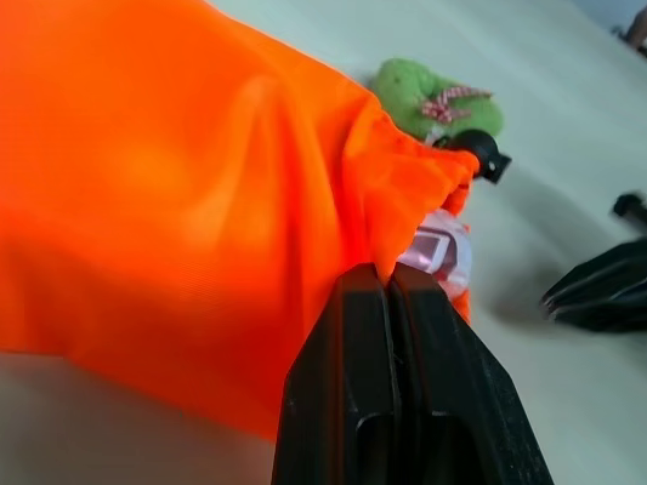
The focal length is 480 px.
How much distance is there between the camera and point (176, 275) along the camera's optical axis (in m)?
0.103

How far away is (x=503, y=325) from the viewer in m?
0.186

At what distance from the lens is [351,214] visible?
0.107m

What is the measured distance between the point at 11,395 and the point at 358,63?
0.250m

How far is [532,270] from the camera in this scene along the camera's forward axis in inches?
8.66

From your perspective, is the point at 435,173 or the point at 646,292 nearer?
the point at 435,173

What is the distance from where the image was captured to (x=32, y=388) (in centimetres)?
10.9

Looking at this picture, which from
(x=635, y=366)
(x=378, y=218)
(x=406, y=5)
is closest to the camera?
(x=378, y=218)

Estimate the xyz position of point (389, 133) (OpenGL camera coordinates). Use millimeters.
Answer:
(20, 33, -144)

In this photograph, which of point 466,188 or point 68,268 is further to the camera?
point 466,188

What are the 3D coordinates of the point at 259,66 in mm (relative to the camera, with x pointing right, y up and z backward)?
(-18, 49, -134)

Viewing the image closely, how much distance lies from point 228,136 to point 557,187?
234 mm

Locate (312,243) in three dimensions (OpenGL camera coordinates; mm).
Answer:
(-2, 0, -104)

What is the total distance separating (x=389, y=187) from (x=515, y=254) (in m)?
0.137

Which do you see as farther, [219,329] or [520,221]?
[520,221]

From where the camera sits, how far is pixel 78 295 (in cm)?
10.4

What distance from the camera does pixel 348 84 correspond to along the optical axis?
155mm

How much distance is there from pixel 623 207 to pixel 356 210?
0.579 ft

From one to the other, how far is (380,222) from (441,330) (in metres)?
0.033

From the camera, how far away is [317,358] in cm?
6.8

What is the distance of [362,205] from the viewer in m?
0.105

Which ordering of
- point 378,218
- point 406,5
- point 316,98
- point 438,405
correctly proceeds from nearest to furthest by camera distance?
point 438,405
point 378,218
point 316,98
point 406,5

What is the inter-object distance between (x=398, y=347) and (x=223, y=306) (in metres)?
0.046
